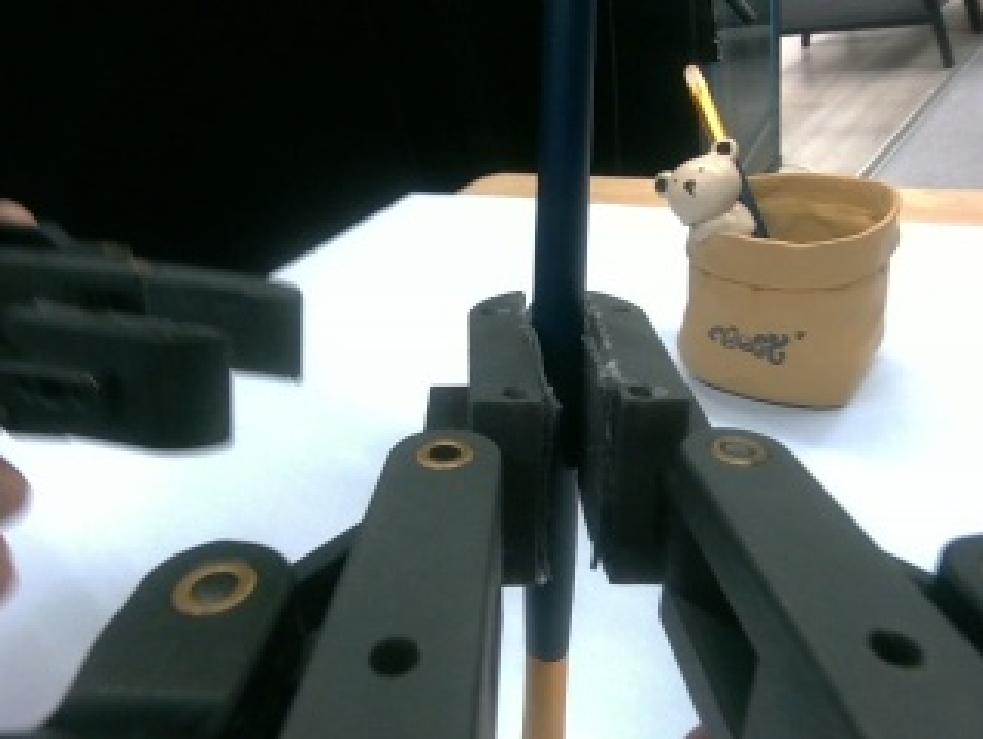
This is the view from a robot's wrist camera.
The tan cup less wide than 0.1 m? Write 1 for yes and 0 for no.
1
distance from camera to the tan cup, in m? Digits only.
0.26
